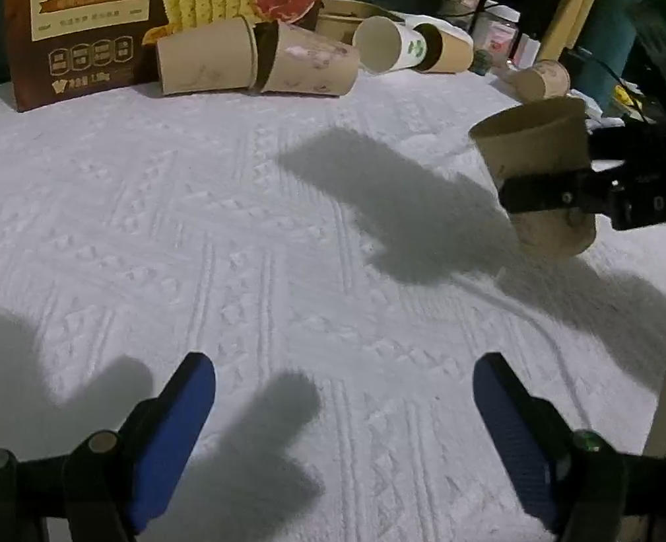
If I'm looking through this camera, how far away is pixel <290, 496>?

140 millimeters.

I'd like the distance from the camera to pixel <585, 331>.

236 millimeters.

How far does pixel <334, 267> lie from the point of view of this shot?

227 millimeters.

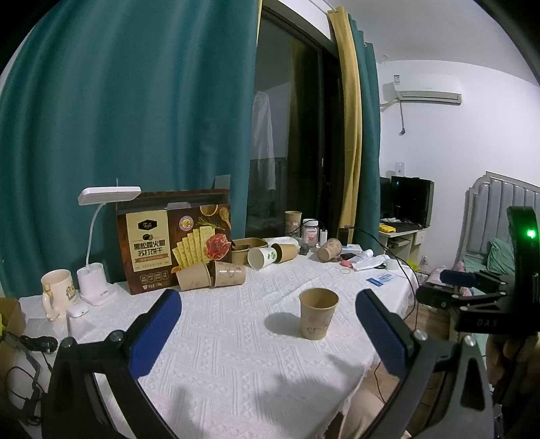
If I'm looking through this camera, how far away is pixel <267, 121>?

1551 millimeters.

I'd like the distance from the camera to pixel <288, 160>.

1484 millimeters.

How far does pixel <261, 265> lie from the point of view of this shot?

661 millimeters.

